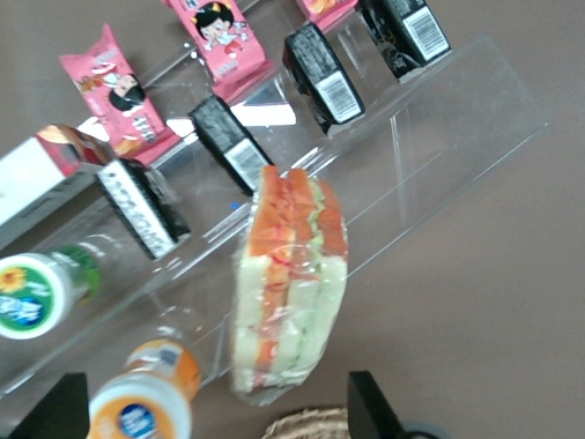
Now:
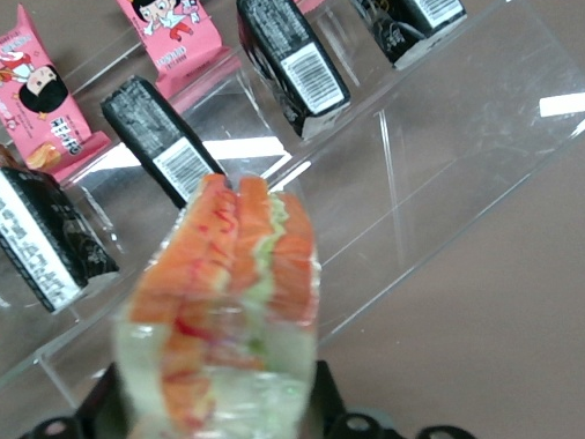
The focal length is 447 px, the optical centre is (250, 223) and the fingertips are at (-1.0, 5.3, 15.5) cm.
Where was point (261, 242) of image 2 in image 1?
[311, 214]
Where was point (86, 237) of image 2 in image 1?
[171, 207]
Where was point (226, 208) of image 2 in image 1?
[284, 191]
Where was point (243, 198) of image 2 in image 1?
[293, 184]
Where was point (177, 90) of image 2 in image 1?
[230, 95]
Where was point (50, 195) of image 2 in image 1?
[148, 178]
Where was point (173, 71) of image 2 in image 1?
[227, 79]
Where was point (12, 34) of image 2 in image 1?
[102, 49]
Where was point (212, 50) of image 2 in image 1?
[257, 62]
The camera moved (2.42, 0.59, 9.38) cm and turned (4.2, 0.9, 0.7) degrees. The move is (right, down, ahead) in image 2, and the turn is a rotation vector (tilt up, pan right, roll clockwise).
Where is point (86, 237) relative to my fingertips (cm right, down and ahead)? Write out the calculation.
In image 1: (171, 207)
Lens distortion: small
With the camera's turn undone = (171, 207) rotated by (-4.2, -0.9, -0.7) degrees = (164, 241)
Disparity in x = 164 - 86 = 78 px
Pixels from centre = 164 - 250 = -86 px
Depth = (focal length × move right - pixels from centre × move ahead) / disparity = (447 × 2.42 - (-86) × 9.38) / 78 = (1081.74 - (-806.68)) / 78 = 1888.42 / 78 = 24.2 cm
Right of the camera = (x - centre x) × depth / focal length = (86 - 250) × 24.2 / 447 = -8.9 cm
Down from the camera = (y - centre y) × depth / focal length = (237 - 223) × 24.2 / 447 = 0.8 cm
Offset = (right, down, depth) - fingertips = (-8.9, 0.8, 24.2) - (-1.0, 5.3, 15.5) = (-7.9, -4.5, 8.7) cm
Between the fingers? no
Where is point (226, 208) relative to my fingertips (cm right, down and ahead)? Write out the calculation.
In image 1: (284, 191)
Lens distortion: small
With the camera's turn undone = (284, 191) rotated by (-4.2, -0.9, -0.7) degrees = (277, 223)
Disparity in x = 277 - 226 = 51 px
Pixels from centre = 277 - 250 = 27 px
Depth = (focal length × move right - pixels from centre × move ahead) / disparity = (447 × 2.42 - 27 × 9.38) / 51 = (1081.74 - 253.26) / 51 = 828.48 / 51 = 16.2 cm
Right of the camera = (x - centre x) × depth / focal length = (226 - 250) × 16.2 / 447 = -0.9 cm
Down from the camera = (y - centre y) × depth / focal length = (208 - 223) × 16.2 / 447 = -0.5 cm
Offset = (right, down, depth) - fingertips = (-0.9, -0.5, 16.2) - (-1.0, 5.3, 15.5) = (0.1, -5.8, 0.7) cm
Between the fingers? no
